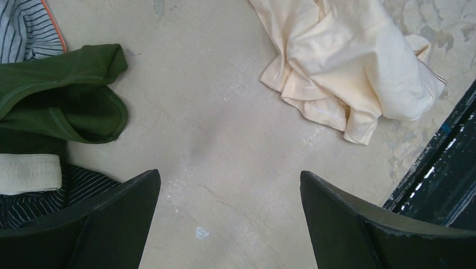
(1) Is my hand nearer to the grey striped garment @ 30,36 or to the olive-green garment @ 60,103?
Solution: olive-green garment
